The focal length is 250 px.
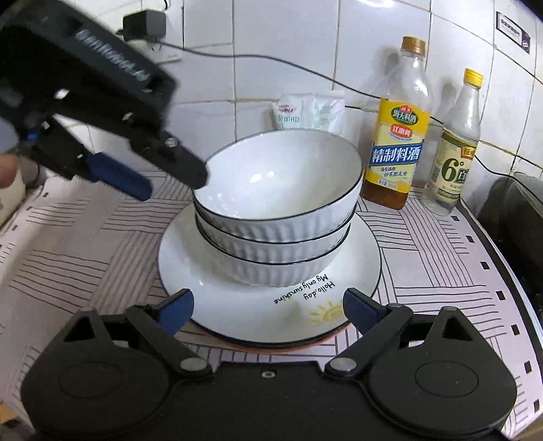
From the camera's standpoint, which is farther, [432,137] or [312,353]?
[432,137]

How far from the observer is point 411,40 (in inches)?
8.50

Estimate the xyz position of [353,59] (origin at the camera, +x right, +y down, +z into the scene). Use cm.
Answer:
(13.1, -26.2, 29.6)

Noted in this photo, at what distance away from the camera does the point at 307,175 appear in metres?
0.208

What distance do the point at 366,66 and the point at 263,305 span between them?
364 millimetres

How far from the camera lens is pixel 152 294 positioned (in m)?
0.251

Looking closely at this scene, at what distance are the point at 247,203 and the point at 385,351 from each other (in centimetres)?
16.5

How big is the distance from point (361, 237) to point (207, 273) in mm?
159

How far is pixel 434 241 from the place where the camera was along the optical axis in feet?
1.027

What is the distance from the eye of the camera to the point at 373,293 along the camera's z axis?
19.1cm

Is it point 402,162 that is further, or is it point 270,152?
point 402,162

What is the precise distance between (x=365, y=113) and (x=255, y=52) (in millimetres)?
198

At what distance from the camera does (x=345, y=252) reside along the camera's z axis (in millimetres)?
252

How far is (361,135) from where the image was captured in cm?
38.0

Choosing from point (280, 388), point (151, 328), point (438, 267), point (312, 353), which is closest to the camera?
point (280, 388)

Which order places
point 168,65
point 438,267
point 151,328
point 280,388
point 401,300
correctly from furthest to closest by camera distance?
point 168,65 > point 438,267 > point 401,300 > point 151,328 > point 280,388

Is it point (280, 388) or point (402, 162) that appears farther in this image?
point (402, 162)

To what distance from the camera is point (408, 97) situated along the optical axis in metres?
0.265

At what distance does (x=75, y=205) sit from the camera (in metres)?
0.371

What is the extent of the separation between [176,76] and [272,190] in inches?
11.26

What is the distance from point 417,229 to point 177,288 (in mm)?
332

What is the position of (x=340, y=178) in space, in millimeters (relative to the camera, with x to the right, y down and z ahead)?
(57, -42, 183)

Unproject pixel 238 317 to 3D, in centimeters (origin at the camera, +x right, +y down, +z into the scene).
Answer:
(-2.3, 6.9, 20.1)
